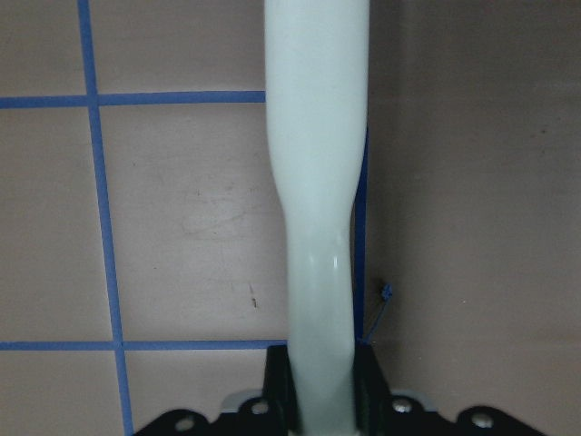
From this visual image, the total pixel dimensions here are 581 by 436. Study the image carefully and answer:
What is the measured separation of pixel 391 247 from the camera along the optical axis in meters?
0.400

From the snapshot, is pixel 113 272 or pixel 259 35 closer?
pixel 259 35

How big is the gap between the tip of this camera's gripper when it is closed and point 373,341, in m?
0.277

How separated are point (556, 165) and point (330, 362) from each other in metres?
0.345

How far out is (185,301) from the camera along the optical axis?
0.415m

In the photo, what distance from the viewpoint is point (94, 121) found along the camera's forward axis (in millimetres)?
380

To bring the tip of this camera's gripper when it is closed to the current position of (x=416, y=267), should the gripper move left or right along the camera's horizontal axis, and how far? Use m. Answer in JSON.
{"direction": "right", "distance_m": 0.106}

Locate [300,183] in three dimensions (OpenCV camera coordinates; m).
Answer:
(0.002, -0.012, 0.142)

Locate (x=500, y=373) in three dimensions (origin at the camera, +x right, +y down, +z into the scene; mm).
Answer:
(210, 156, 426)

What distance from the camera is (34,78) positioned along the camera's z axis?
37.3 cm

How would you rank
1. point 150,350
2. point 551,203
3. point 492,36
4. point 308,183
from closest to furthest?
point 308,183 → point 492,36 → point 551,203 → point 150,350

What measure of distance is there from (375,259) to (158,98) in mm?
248

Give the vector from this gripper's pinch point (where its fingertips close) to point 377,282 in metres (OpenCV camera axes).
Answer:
(0.069, 0.004, 0.248)

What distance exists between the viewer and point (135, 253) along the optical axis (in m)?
0.406

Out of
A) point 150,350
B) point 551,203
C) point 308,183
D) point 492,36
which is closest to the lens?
point 308,183

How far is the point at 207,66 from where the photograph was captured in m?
0.369

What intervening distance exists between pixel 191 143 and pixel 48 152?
5.21 inches

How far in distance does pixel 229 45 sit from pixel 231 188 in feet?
0.408

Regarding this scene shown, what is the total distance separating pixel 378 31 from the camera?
36.0 centimetres

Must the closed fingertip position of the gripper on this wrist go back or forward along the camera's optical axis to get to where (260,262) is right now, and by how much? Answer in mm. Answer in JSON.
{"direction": "forward", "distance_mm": 246}

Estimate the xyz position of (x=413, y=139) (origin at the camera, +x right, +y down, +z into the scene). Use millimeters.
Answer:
(108, -72, 379)

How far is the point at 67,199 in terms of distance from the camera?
396 mm

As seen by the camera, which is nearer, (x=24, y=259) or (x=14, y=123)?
(x=14, y=123)

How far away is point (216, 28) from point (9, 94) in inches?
7.73

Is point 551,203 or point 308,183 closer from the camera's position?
point 308,183

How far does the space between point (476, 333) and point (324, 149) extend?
0.354 metres

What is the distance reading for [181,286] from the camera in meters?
0.412
